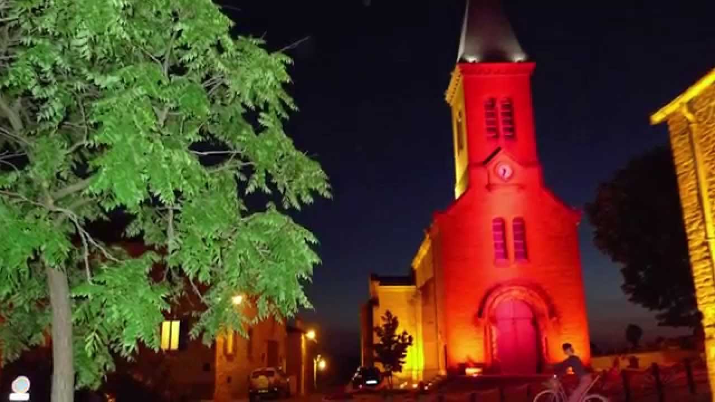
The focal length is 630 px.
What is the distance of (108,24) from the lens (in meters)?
5.59

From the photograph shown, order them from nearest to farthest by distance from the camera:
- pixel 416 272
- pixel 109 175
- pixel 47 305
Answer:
pixel 109 175 → pixel 47 305 → pixel 416 272

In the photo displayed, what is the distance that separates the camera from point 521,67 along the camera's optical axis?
38125mm

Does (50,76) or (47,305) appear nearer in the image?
(50,76)

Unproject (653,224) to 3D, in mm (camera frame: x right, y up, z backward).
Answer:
(15267, -1197, -32500)

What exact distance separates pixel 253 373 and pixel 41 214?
86.1 feet

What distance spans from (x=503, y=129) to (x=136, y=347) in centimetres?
3395

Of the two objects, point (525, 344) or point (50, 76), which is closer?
point (50, 76)

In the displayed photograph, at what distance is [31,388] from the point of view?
1575 cm

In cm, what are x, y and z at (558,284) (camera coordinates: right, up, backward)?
(1093, -453, -3419)

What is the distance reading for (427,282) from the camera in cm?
4194

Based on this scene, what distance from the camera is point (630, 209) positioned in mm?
33000

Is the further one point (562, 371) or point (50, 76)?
point (562, 371)

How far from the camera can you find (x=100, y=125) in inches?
280

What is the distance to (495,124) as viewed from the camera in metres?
38.2

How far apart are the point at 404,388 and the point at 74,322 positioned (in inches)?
1187

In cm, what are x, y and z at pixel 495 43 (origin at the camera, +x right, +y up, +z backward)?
(862, 988, -3941)

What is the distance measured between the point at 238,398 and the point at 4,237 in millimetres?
31370

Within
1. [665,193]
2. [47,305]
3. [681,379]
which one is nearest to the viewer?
[47,305]

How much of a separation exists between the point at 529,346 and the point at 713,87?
22314 mm

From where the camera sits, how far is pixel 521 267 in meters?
34.3

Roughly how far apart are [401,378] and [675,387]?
24.9m

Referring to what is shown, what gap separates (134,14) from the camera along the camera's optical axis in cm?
643
